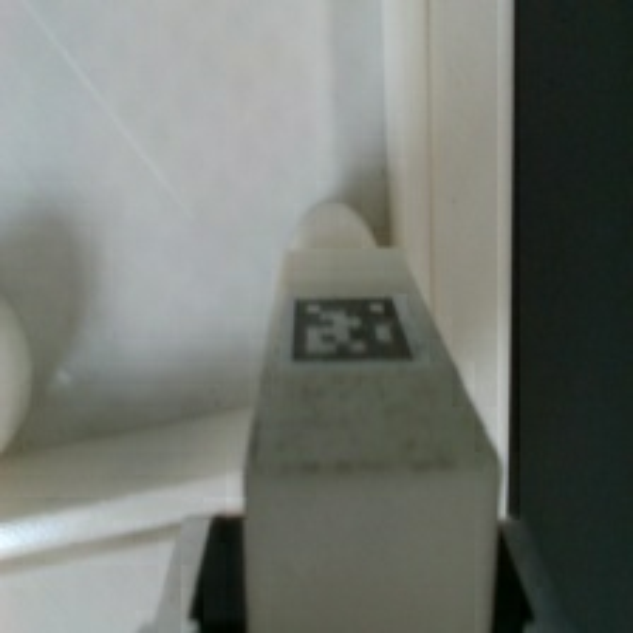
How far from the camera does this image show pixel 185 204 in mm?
136

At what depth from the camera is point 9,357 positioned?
13.1 cm

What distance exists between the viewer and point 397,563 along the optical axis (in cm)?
5.8

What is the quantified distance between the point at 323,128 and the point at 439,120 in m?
0.036

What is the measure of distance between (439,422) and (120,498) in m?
0.097

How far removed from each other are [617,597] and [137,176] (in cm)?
19.4

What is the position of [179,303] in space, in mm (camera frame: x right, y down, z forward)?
(-45, -1, 140)

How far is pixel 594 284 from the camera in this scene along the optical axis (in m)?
0.150

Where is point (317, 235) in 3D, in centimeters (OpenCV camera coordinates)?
(-0.1, -1.3, 13.1)

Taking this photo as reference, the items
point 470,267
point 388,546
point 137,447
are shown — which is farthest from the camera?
point 137,447

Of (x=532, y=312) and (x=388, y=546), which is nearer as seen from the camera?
(x=388, y=546)

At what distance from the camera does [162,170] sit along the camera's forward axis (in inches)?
5.26

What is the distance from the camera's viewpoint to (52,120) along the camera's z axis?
130mm

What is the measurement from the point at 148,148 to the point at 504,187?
3.95 inches

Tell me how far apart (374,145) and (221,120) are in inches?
1.81

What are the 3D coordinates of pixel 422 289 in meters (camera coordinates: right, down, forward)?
(0.027, -0.003, 0.120)

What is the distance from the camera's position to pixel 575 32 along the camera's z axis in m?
0.136

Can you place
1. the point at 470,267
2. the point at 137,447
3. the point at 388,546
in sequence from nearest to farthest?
the point at 388,546
the point at 470,267
the point at 137,447

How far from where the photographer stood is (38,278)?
0.137 meters

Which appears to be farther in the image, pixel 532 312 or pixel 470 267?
pixel 532 312

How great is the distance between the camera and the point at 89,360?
0.142m

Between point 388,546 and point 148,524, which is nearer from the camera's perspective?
point 388,546

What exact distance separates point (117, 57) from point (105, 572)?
0.273 feet
